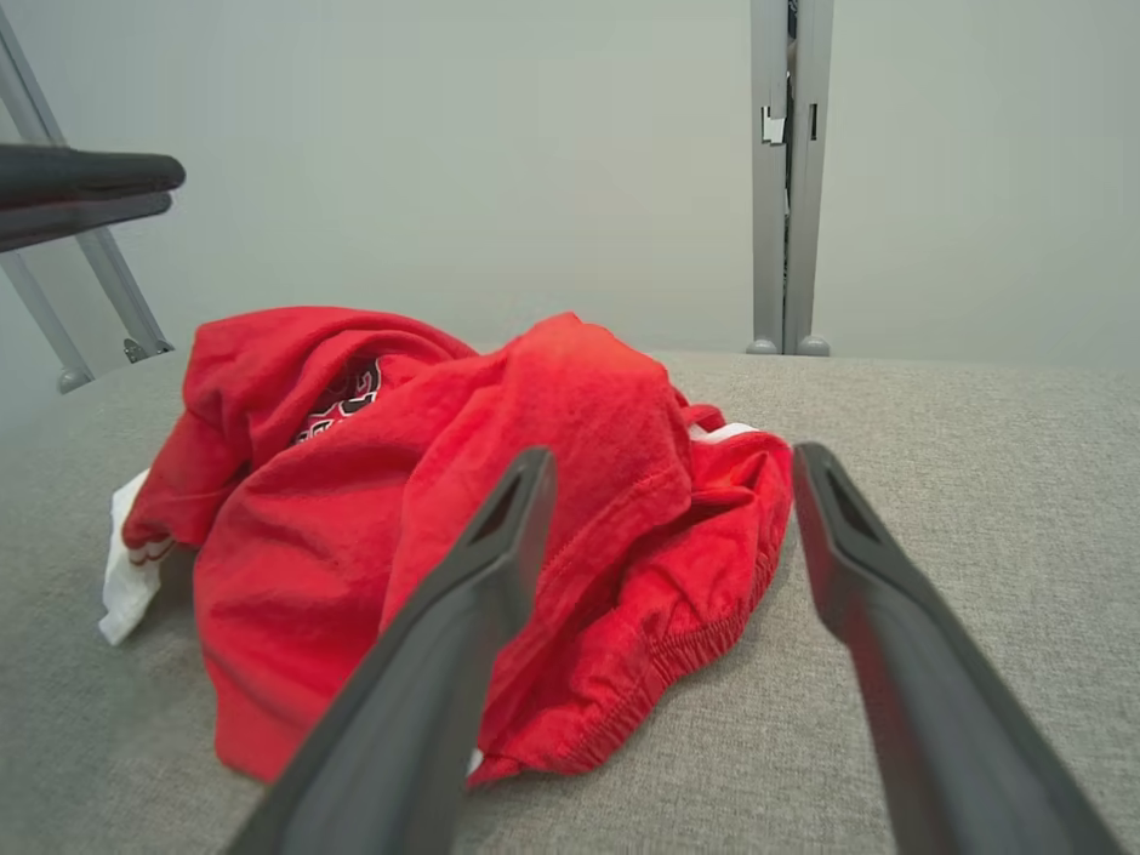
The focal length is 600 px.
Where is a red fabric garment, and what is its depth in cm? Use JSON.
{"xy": [353, 432], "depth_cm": 18.7}
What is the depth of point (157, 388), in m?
0.412
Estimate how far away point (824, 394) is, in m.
0.340
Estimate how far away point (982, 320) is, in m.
0.574
